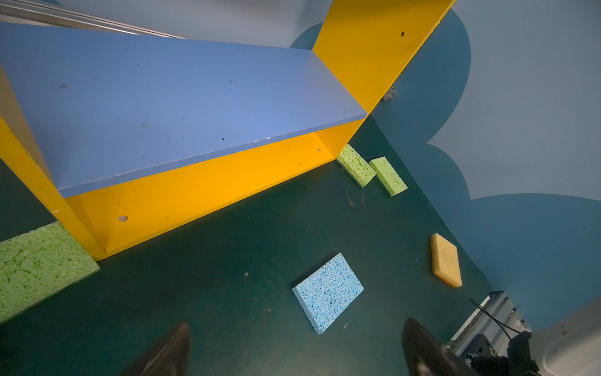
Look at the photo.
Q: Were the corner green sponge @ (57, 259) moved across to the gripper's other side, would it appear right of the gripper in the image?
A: yes
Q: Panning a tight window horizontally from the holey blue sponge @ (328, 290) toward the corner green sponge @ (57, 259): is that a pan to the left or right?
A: left
